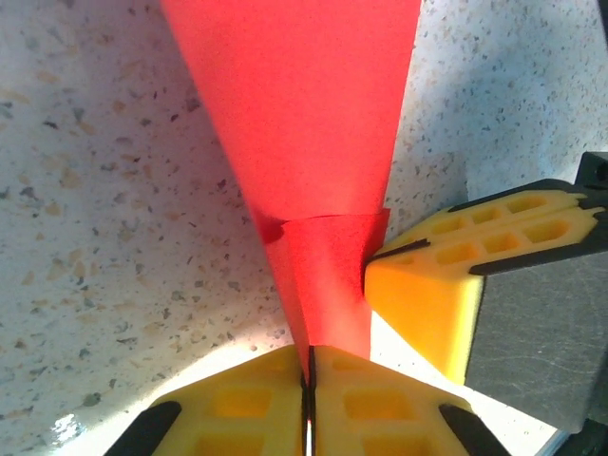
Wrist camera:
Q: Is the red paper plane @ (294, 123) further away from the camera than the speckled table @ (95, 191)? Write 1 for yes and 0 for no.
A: 1
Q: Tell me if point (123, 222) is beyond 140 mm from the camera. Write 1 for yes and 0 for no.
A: 0
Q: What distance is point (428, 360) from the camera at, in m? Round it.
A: roughly 0.11 m
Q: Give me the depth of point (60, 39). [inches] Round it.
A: roughly 3 in
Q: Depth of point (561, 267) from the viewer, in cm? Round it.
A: roughly 8 cm
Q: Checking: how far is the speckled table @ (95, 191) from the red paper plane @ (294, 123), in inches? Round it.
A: roughly 2 in
